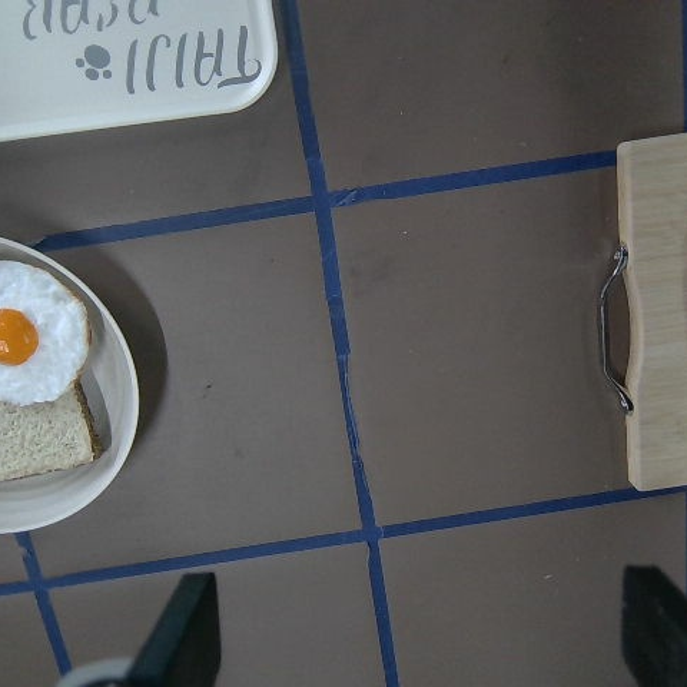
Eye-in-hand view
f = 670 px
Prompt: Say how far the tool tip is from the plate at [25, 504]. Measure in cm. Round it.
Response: The plate at [25, 504] sits 38 cm from the gripper's fingertips.

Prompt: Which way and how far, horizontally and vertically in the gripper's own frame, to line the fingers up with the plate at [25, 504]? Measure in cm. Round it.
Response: The alignment correction needed for the plate at [25, 504] in the end effector's frame is 24 cm to the left and 8 cm down.

